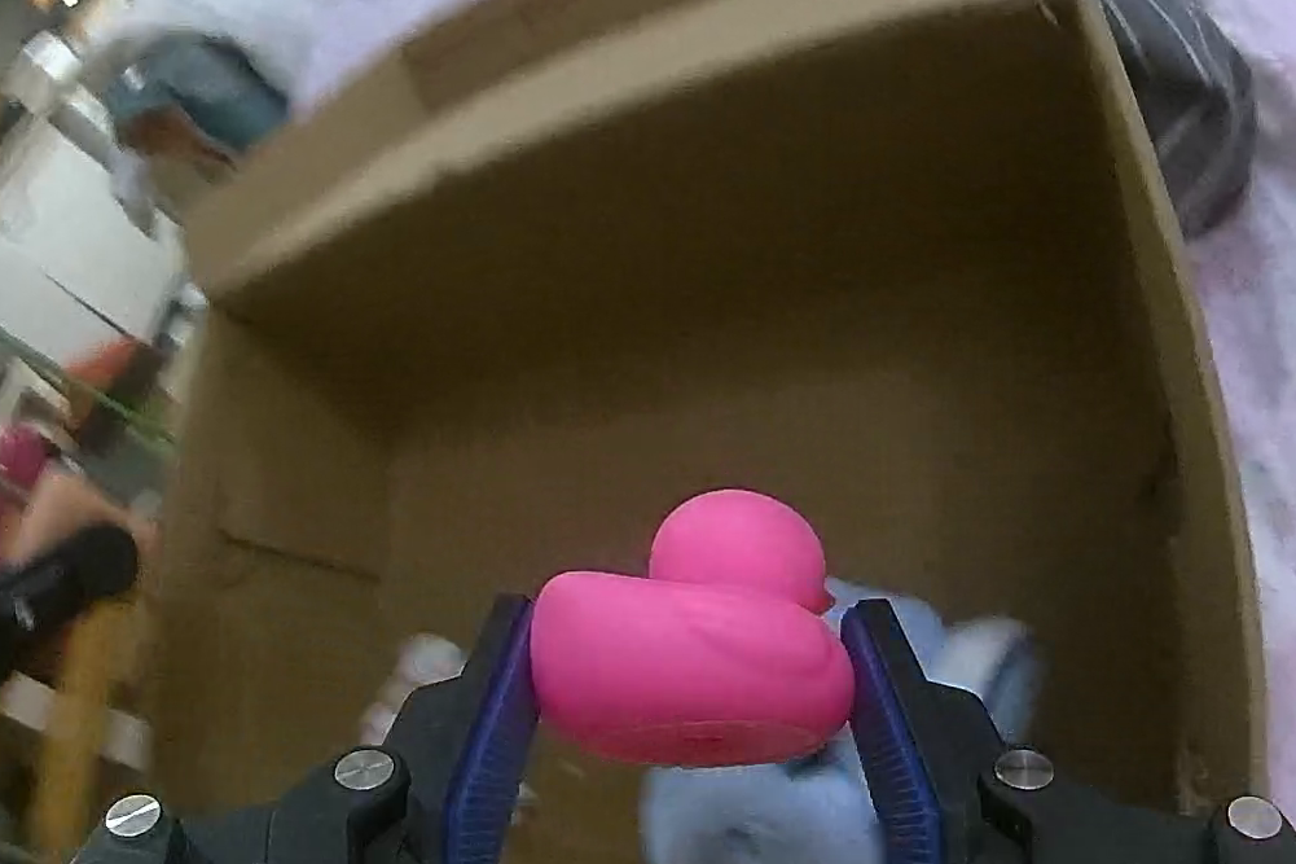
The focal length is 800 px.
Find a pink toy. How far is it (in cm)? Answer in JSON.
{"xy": [714, 657], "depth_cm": 9.7}
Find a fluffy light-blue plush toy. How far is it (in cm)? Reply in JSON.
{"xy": [793, 838], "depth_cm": 15.2}
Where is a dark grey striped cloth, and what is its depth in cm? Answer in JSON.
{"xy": [1195, 91], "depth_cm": 18.2}
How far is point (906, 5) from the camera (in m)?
0.144
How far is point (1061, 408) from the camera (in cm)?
20.4
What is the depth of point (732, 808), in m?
0.159
